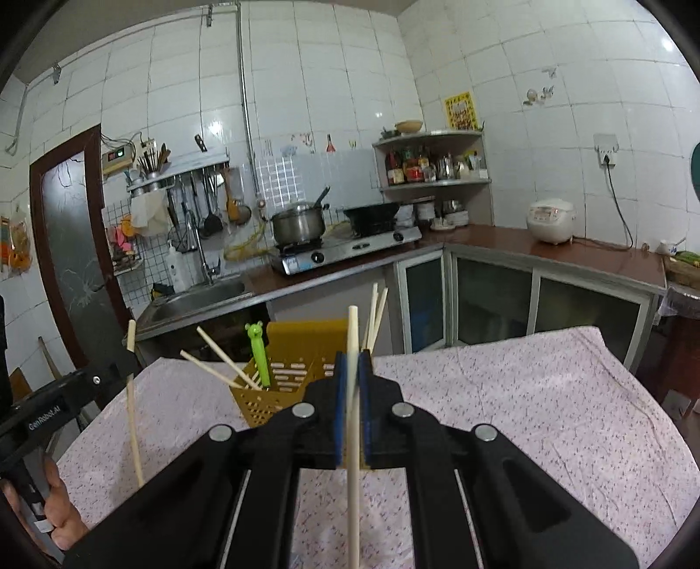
(1) Give the depth of pixel [512, 314] relative to the camera.
Solution: 108.9 centimeters
(2) How far is the green frog-headed utensil at pixel [258, 355] from me, looking through this camera?
Solution: 31.9 centimeters
(3) What is the distance between the camera and pixel [181, 421]?
Solution: 36.3 centimeters
(4) Is pixel [202, 376] in excess of 100 centimeters from the lens? Answer yes or no.
Solution: No
(5) Between the green frog-headed utensil at pixel [258, 355] and pixel [181, 421], how far is it?
Solution: 23.9 centimeters
(6) What's nearer the camera in this picture, pixel [349, 57] or pixel [466, 390]?
Solution: Pixel [466, 390]
(7) Tell me the distance between the camera and pixel [475, 390].
Solution: 35.8 centimeters
